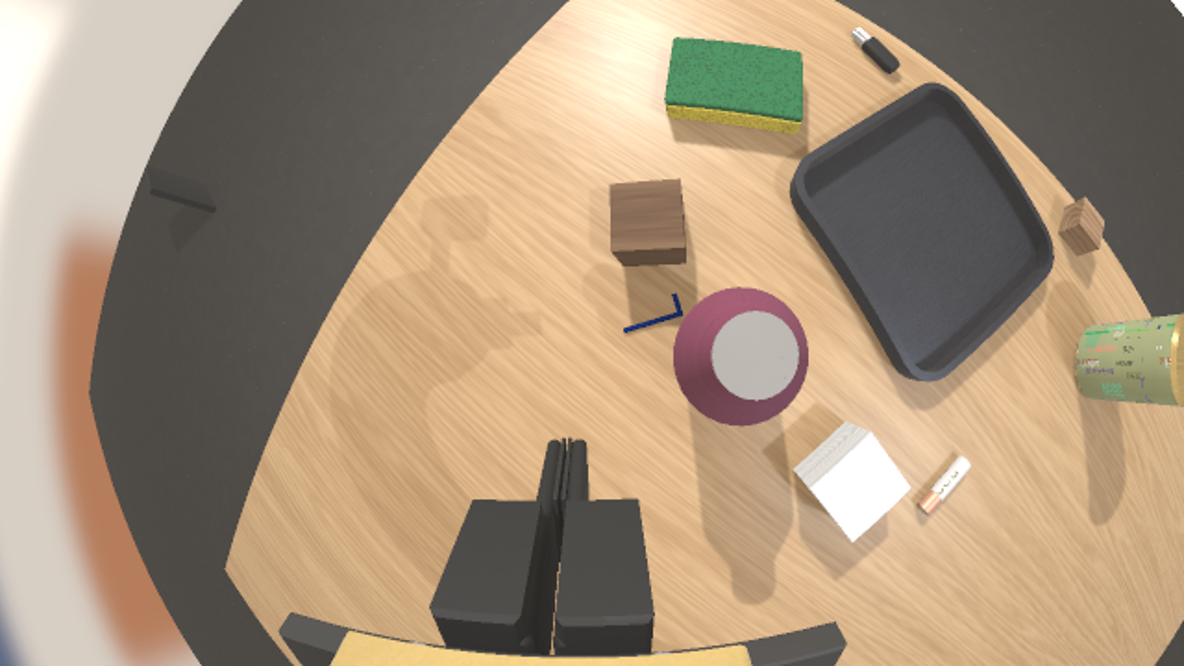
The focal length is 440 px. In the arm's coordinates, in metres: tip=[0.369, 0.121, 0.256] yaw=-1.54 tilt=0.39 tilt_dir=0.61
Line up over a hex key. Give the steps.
Hex key: pixel (659, 319)
Going straight down, the gripper lands at: (646, 404)
Error right in the picture ≈ 0.012 m
Error up in the picture ≈ 0.059 m
Picture right, in the arm's axes = (cos(yaw), sin(yaw)) = (cos(-1.54), sin(-1.54)) = (0.031, -1.000)
Picture up, in the arm's axes = (-sin(yaw), cos(yaw)) = (1.000, 0.031)
Move = error right × picture right + error up × picture up = 0.012 × (0.031, -1.000) + 0.059 × (1.000, 0.031) = (0.059, -0.010) m
Target = tip + move = (0.369, 0.121) + (0.059, -0.010) = (0.428, 0.111) m
Distance to move = √(0.059² + (-0.010)²) = 0.060 m
Already lined up (within 0.02 m)? 0.060 ≥ 0.02, so no
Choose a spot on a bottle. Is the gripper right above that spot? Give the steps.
Bottle: pixel (740, 356)
Going straight down, the gripper lands at: (646, 404)
Error right in the picture ≈ 0.052 m
Error up in the picture ≈ 0.030 m
Picture right, in the arm's axes = (cos(yaw), sin(yaw)) = (cos(-1.54), sin(-1.54)) = (0.031, -1.000)
Picture up, in the arm's axes = (-sin(yaw), cos(yaw)) = (1.000, 0.031)
Move = error right × picture right + error up × picture up = 0.052 × (0.031, -1.000) + 0.030 × (1.000, 0.031) = (0.032, -0.051) m
Target = tip + move = (0.369, 0.121) + (0.032, -0.051) = (0.401, 0.070) m
Distance to move = √(0.032² + (-0.051)²) = 0.060 m
Lined up (within 0.02 m)? 0.060 ≥ 0.02, so no
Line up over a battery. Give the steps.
Battery: pixel (944, 485)
Going straight down, the gripper lands at: (646, 404)
Error right in the picture ≈ 0.226 m
Error up in the picture ≈ -0.073 m
Picture right, in the arm's axes = (cos(yaw), sin(yaw)) = (cos(-1.54), sin(-1.54)) = (0.031, -1.000)
Picture up, in the arm's axes = (-sin(yaw), cos(yaw)) = (1.000, 0.031)
Move = error right × picture right + error up × picture up = 0.226 × (0.031, -1.000) + (-0.073) × (1.000, 0.031) = (-0.066, -0.228) m
Target = tip + move = (0.369, 0.121) + (-0.066, -0.228) = (0.303, -0.107) m
Distance to move = √((-0.066)² + (-0.228)²) = 0.237 m
Already lined up (within 0.02 m)? 0.237 ≥ 0.02, so no
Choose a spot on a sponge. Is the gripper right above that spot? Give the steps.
Sponge: pixel (735, 84)
Going straight down, the gripper lands at: (646, 404)
Error right in the picture ≈ 0.083 m
Error up in the picture ≈ 0.229 m
Picture right, in the arm's axes = (cos(yaw), sin(yaw)) = (cos(-1.54), sin(-1.54)) = (0.031, -1.000)
Picture up, in the arm's axes = (-sin(yaw), cos(yaw)) = (1.000, 0.031)
Move = error right × picture right + error up × picture up = 0.083 × (0.031, -1.000) + 0.229 × (1.000, 0.031) = (0.232, -0.076) m
Target = tip + move = (0.369, 0.121) + (0.232, -0.076) = (0.601, 0.045) m
Distance to move = √(0.232² + (-0.076)²) = 0.244 m
Lined up (within 0.02 m)? 0.244 ≥ 0.02, so no
